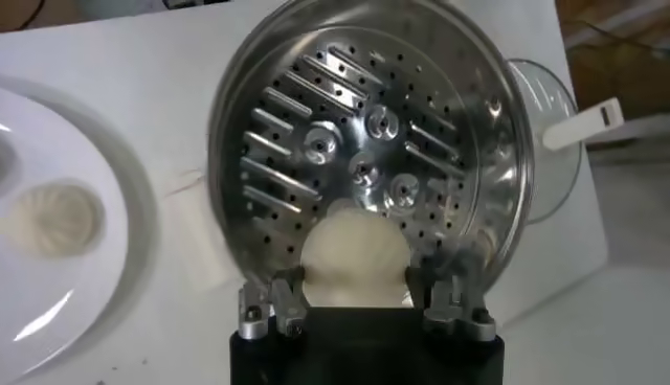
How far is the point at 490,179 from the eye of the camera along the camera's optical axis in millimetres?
380

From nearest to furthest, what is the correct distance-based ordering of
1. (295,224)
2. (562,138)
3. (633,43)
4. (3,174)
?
(295,224)
(3,174)
(562,138)
(633,43)

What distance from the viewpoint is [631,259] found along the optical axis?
2.244 ft

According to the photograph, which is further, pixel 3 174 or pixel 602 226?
pixel 602 226

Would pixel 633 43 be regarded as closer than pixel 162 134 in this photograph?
No

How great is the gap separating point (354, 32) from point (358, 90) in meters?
0.056

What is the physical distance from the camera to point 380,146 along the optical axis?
366 mm

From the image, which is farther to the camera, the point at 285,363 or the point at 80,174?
the point at 80,174

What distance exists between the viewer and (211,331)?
45.3 centimetres

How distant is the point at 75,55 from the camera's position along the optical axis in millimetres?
402

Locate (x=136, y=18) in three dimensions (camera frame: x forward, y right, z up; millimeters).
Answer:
(422, -248, 219)

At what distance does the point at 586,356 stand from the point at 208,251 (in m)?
0.641

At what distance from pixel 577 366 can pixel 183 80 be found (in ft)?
2.506

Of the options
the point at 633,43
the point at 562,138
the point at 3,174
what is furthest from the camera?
the point at 633,43

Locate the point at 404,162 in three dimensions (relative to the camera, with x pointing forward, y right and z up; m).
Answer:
(0.375, 0.071, 0.037)

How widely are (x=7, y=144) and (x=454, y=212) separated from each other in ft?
1.633

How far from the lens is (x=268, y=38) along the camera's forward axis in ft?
0.907

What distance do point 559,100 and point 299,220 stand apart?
0.575m

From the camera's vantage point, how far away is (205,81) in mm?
449

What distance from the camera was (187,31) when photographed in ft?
1.446

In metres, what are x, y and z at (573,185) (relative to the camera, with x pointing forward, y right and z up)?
(0.650, 0.442, 0.020)

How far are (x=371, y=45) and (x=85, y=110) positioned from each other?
0.340 metres

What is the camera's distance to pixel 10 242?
38.0 centimetres
